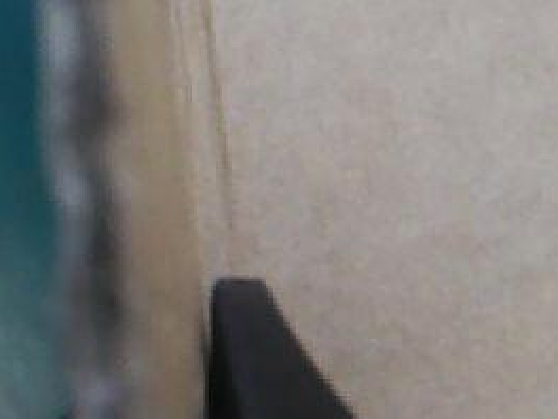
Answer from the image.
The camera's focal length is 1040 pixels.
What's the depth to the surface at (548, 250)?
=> 8.0 inches
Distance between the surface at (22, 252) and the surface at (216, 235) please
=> 1.5 inches
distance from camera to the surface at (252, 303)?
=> 4.3 inches
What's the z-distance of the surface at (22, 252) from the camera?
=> 7.7 inches
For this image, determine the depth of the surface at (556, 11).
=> 7.5 inches
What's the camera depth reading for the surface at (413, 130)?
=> 7.7 inches
